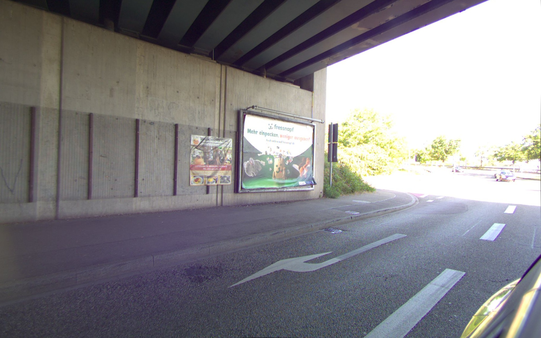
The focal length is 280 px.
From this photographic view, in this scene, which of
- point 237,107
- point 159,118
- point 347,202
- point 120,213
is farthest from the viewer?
point 347,202

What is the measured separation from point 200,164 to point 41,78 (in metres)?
4.20

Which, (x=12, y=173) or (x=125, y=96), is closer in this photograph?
(x=12, y=173)

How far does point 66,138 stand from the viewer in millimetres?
6432

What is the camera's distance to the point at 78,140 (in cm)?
658

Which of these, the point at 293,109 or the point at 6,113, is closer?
the point at 6,113

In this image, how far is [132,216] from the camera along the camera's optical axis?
6973 mm

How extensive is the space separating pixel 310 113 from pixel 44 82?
8.82 meters

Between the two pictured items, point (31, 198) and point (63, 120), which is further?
point (63, 120)

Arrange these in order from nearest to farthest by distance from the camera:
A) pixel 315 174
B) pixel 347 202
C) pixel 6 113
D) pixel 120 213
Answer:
pixel 6 113 < pixel 120 213 < pixel 347 202 < pixel 315 174

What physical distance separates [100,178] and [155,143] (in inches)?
63.3

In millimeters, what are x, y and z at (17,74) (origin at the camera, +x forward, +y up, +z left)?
(5867, 1851, 5239)

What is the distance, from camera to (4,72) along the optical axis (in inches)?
226

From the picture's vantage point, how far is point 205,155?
8.64m

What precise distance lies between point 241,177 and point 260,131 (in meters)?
1.75

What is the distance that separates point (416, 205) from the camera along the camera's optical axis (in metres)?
12.4

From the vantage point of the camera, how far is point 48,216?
6268 mm

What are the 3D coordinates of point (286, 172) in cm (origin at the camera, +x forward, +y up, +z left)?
(1080, -24, -78)

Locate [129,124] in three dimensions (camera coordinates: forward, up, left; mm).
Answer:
(7293, 1041, 3580)

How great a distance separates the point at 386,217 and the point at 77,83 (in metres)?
9.39

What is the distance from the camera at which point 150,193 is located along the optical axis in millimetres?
7659

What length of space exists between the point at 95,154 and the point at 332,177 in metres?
10.9

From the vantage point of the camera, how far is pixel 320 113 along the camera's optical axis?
12.2m
